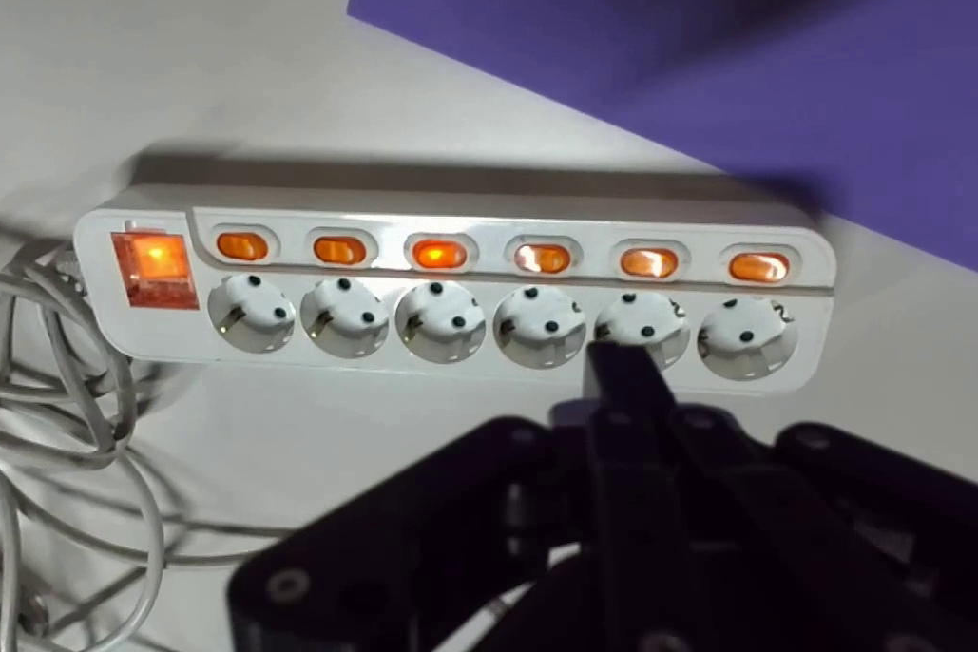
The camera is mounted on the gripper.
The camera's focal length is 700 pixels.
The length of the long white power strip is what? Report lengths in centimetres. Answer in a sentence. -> My estimate is 31.1 centimetres.
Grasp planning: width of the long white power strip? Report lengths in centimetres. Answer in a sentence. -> I'd estimate 9.3 centimetres.
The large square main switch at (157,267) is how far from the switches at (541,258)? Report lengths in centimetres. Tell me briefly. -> 16.0 centimetres or so.
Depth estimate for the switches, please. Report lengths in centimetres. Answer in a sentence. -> The depth is 28.3 centimetres.
